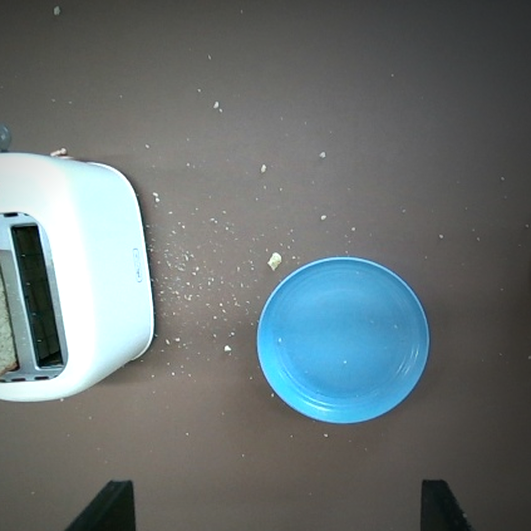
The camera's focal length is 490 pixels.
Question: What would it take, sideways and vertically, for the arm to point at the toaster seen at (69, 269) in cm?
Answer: left 19.9cm, up 7.2cm

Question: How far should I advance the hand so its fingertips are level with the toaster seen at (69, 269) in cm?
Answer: ~26.3cm

